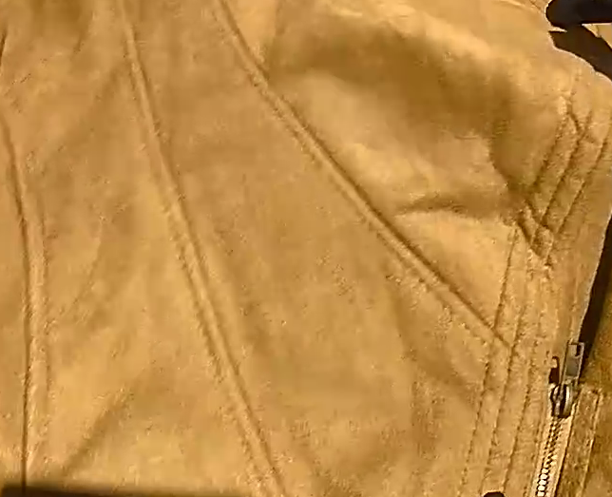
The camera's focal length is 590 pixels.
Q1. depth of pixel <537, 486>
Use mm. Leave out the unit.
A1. 208

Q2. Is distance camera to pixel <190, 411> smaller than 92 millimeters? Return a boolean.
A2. False

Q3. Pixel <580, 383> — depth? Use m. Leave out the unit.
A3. 0.227

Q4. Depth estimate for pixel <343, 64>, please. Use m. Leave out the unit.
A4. 0.254

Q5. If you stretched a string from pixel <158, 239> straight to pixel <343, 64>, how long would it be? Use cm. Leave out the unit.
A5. 11.3

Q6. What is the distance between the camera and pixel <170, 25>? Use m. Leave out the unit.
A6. 0.264

